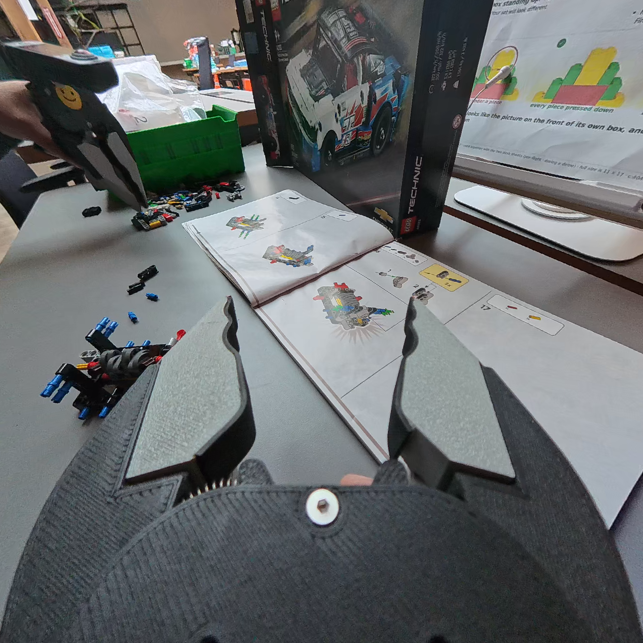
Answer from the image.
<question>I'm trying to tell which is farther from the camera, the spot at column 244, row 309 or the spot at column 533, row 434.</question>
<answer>spot at column 244, row 309</answer>
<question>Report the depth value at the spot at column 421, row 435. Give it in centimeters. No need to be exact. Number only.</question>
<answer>7</answer>
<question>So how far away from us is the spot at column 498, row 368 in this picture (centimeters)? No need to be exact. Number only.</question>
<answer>20</answer>
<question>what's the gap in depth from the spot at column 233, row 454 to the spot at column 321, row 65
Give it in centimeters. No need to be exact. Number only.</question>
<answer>29</answer>
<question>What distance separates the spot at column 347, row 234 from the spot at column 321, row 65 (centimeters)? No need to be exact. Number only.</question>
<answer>24</answer>
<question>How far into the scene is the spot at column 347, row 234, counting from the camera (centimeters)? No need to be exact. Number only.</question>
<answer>33</answer>
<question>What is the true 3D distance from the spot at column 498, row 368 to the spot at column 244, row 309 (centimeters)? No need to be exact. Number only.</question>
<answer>23</answer>
